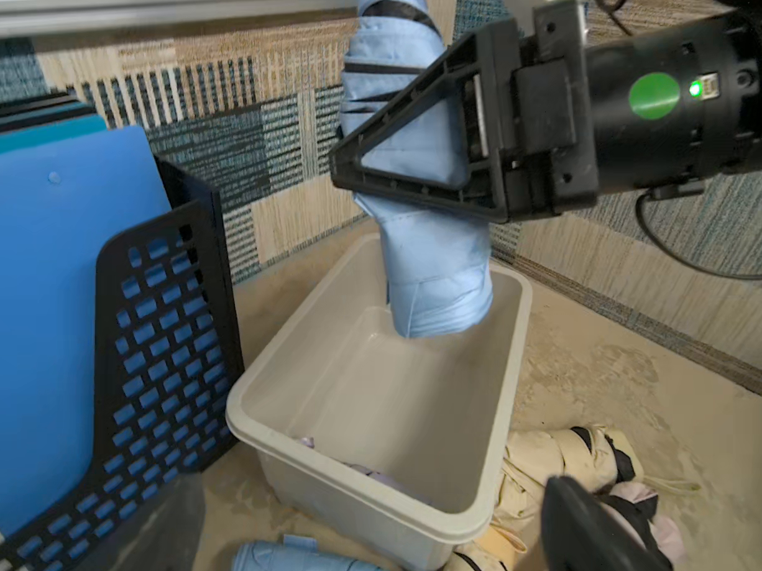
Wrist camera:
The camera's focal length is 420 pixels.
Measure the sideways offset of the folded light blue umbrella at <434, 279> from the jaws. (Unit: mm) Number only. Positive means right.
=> 27
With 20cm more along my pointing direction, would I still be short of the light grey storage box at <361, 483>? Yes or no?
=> no
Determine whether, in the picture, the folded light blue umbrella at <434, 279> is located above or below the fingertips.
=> above
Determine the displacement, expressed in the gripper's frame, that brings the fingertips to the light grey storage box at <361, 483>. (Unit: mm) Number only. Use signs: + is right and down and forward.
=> -10, 169, 128
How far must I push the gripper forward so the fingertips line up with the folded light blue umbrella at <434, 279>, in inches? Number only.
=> 4.2
